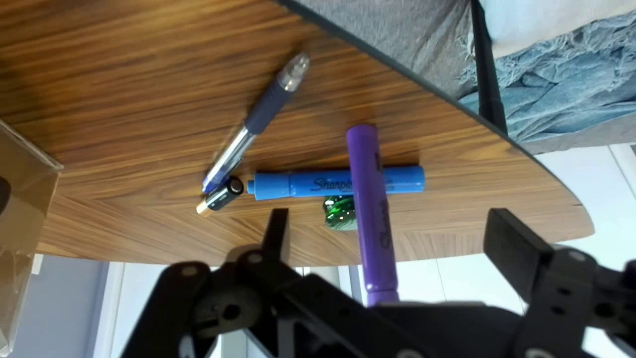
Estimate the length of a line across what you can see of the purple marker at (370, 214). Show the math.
Physical size: about 1.8 cm
Edge pixels: (356, 216), (388, 212)
Size in the image = sqrt((388 - 356)^2 + (216 - 212)^2) = 32 px
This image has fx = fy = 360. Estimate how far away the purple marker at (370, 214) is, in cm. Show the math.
Depth = focal length * physical size / size in the image = 360 * 1.8 / 32 = 20.2 cm
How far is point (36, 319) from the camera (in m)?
2.398
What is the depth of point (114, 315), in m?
2.784
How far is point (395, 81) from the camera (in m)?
0.184
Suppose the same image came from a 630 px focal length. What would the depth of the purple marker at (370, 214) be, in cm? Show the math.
Depth = focal length * physical size / size in the image = 630 * 1.8 / 32 = 35.4 cm
